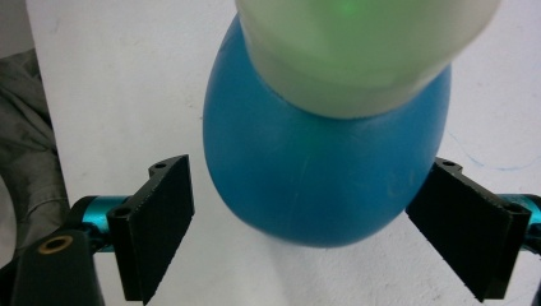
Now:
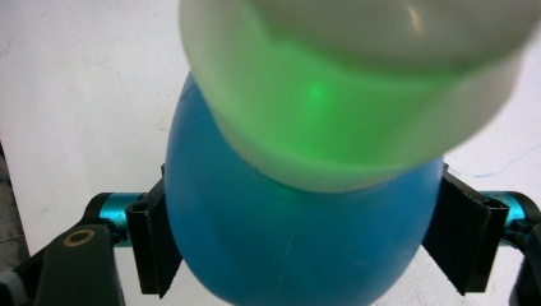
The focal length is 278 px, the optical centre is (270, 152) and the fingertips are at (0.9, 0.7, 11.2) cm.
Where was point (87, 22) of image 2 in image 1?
[127, 4]
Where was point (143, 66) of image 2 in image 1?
[176, 47]
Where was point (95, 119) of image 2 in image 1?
[130, 94]
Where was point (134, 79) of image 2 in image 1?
[167, 58]
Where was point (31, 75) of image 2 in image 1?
[75, 53]
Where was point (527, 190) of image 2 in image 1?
out of view
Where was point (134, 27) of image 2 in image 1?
[169, 9]
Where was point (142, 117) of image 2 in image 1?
[173, 94]
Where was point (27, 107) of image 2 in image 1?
[71, 81]
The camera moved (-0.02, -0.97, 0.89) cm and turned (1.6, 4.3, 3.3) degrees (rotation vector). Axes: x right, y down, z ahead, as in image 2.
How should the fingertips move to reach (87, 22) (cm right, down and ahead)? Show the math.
Same point in image 1: (127, 4)
Lens distortion: small
Corrected for the turn = (127, 4) rotated by (-1.6, -4.3, -3.3) degrees = (93, 17)
Disparity in x = 93 - 87 = 6 px, too small to triangulate
Depth by eye ≈ 25.7 cm
Right of the camera ≈ -17.1 cm
Down from the camera ≈ -12.2 cm
Offset = (right, down, depth) - fingertips = (-17.1, -12.2, 25.7) - (0.9, 0.7, 11.2) = (-18.0, -12.9, 14.5) cm
Would the fingertips close on that exact spot? no
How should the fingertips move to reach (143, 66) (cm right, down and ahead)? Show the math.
Same point in image 1: (176, 47)
Lens distortion: small
Corrected for the turn = (176, 47) rotated by (-1.6, -4.3, -3.3) degrees = (147, 59)
Disparity in y = 59 - 66 = -7 px, too small to triangulate
Depth by eye ≈ 24.2 cm
Right of the camera = (x - centre x) * depth / focal length = (143 - 270) * 24.2 / 278 = -11.1 cm
Down from the camera = (y - centre y) * depth / focal length = (66 - 152) * 24.2 / 278 = -7.5 cm
Offset = (right, down, depth) - fingertips = (-11.1, -7.5, 24.2) - (0.9, 0.7, 11.2) = (-12.0, -8.2, 13.0) cm
Would the fingertips close on that exact spot? no
